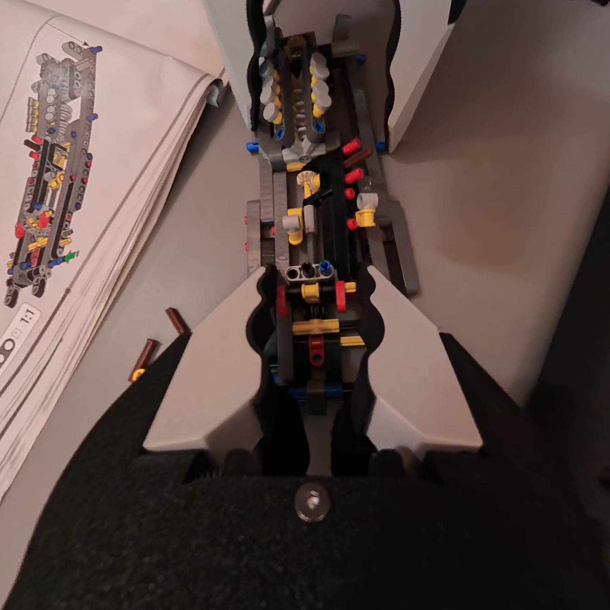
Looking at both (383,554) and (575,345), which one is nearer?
(383,554)

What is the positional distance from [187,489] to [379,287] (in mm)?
88

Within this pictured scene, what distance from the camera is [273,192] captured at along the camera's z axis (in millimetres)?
165

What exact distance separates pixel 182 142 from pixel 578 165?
234 millimetres

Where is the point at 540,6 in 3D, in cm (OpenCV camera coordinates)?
(15.7, -19.9, 18.2)

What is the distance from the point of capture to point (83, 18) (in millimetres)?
198

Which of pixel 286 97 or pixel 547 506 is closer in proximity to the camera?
pixel 547 506

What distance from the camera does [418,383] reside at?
2.98 inches

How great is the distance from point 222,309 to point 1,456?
15.4cm

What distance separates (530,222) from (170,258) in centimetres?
20.9

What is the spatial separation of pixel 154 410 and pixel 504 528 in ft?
0.243

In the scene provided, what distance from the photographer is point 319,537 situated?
0.150 feet

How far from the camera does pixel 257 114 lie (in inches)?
6.42

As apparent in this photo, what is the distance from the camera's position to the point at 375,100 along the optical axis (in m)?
0.179

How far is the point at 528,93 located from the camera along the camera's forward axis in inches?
6.77

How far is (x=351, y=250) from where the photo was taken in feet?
0.475

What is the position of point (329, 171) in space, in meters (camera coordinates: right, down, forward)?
(0.013, -0.070, 0.149)

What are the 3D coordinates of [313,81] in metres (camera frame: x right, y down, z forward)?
(0.005, -0.114, 0.145)

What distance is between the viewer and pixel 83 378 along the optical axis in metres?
0.161
